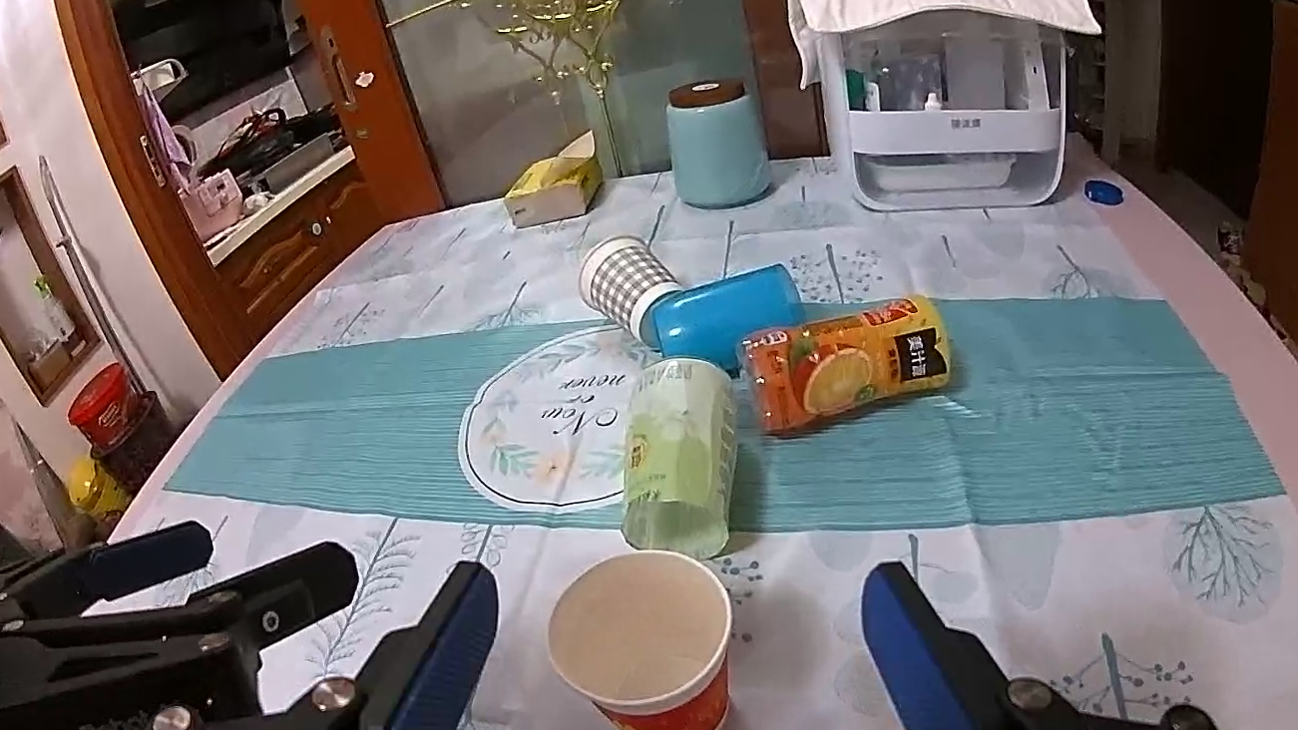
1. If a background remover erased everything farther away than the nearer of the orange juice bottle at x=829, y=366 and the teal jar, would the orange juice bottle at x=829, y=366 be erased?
no
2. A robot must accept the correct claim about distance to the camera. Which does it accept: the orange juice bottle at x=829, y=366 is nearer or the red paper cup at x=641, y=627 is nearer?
the red paper cup is nearer
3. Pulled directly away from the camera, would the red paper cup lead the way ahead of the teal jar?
no
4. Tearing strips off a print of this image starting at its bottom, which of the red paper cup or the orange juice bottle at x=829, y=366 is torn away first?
the red paper cup
